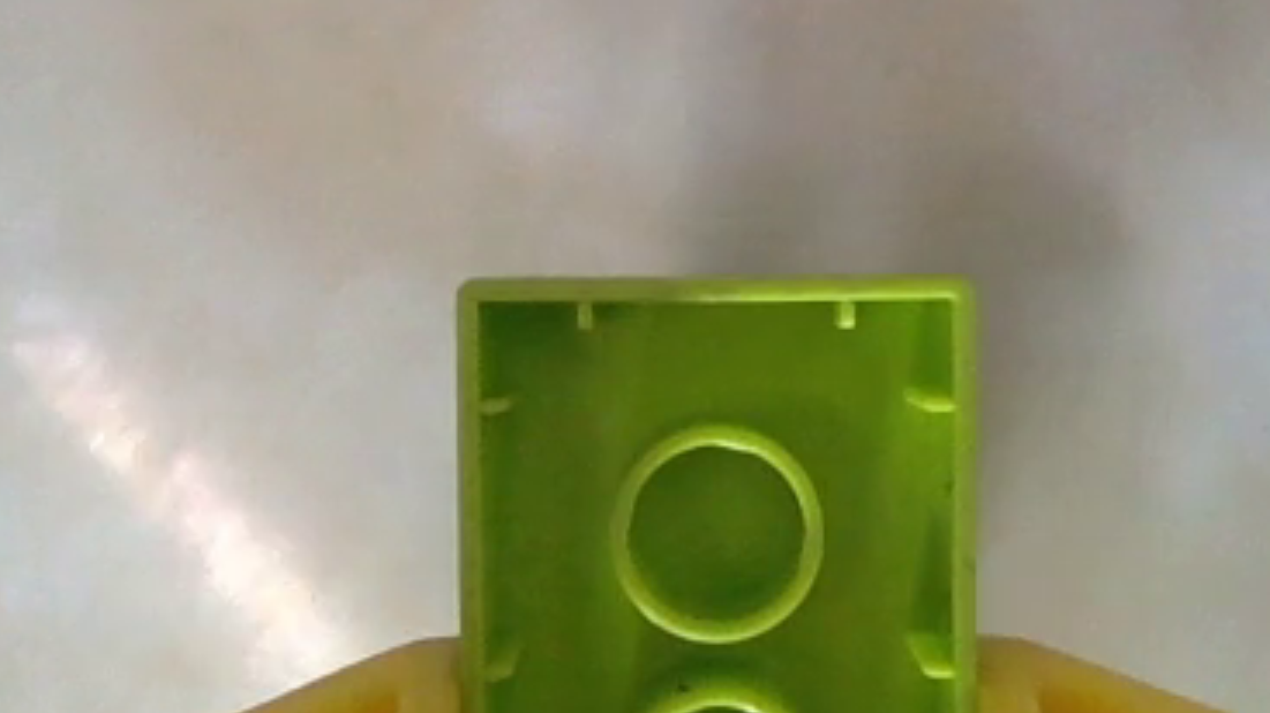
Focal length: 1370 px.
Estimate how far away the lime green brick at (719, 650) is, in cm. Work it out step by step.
Actual size ≈ 3.0 cm
Edges: (465, 650), (974, 650)
Apparent size = 974 - 465 = 509 px
Depth = focal length × actual size / apparent size = 1370 × 3.0 / 509 = 8.1 cm
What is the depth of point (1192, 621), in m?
0.103
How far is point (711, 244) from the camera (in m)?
0.109
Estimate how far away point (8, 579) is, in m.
0.116
